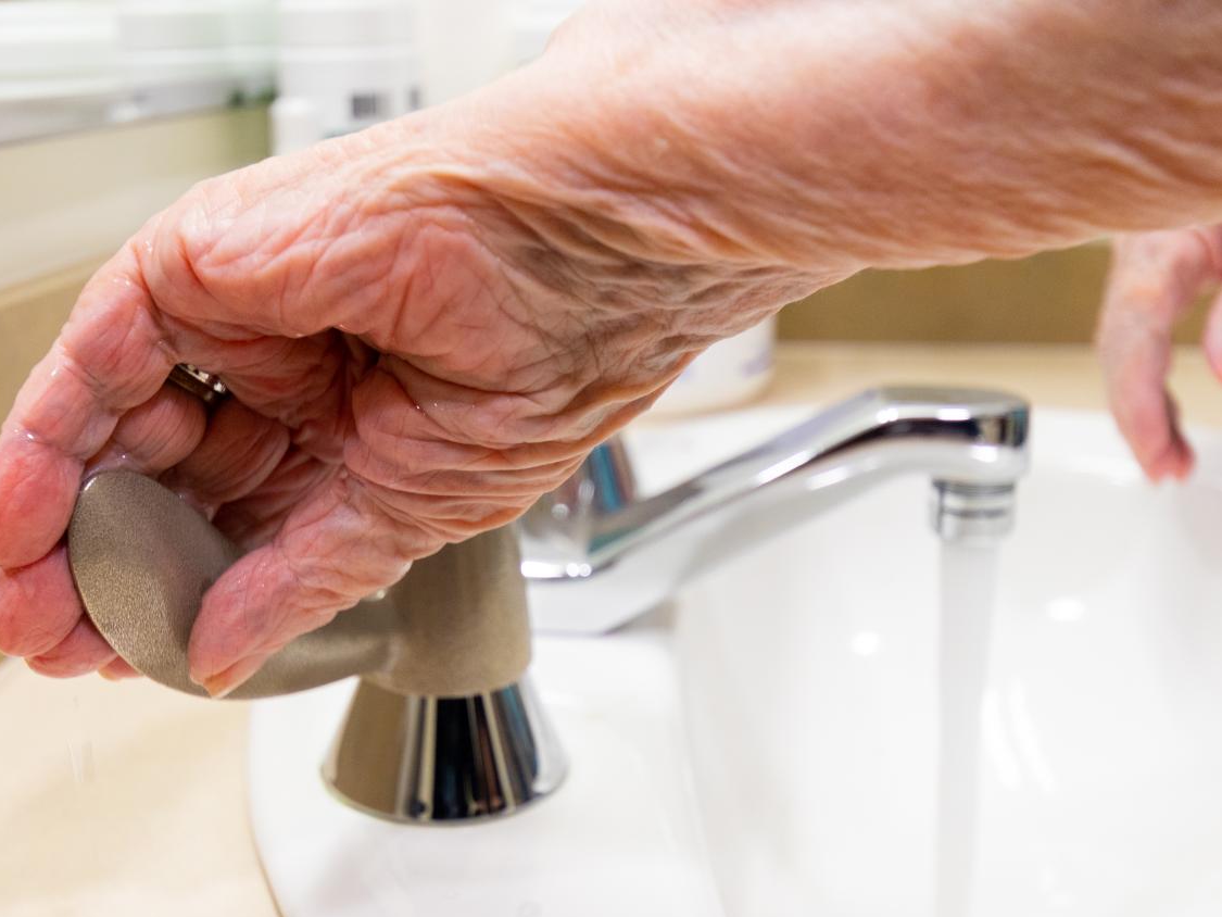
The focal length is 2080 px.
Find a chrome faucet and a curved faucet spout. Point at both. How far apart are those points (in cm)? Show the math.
Chrome faucet: pixel (477, 604), depth ~ 37.6 cm
Curved faucet spout: pixel (765, 495), depth ~ 43.0 cm
Gap across the image ~ 6.1 cm
Depth gap = 43.0 - 37.6 = 5.4 cm
Distance = sqrt(gap across the image**2 + depth gap**2) = sqrt(6.1**2 + 5.4**2) = 8.1 cm
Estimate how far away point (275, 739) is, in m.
0.410
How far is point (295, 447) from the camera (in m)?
0.358
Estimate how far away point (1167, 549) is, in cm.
54.6
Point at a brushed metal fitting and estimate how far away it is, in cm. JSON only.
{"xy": [394, 641], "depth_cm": 37.6}
